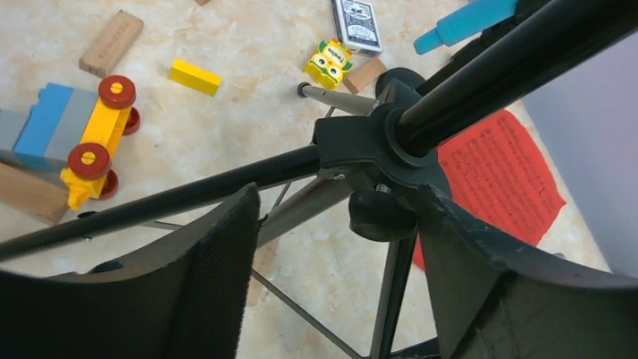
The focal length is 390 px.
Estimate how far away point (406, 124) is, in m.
0.151
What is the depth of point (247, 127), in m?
0.427
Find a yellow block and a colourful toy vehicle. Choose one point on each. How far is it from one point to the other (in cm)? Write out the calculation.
Yellow block: at (191, 76), depth ~ 39.6 cm
Colourful toy vehicle: at (328, 65), depth ~ 49.9 cm
Offset across the image ~ 14.1 cm
Depth offset = 49.9 - 39.6 = 10.3 cm
Distance = sqrt(offset across the image**2 + depth offset**2) = sqrt(14.1**2 + 10.3**2) = 17.5 cm
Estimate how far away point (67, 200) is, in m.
0.296
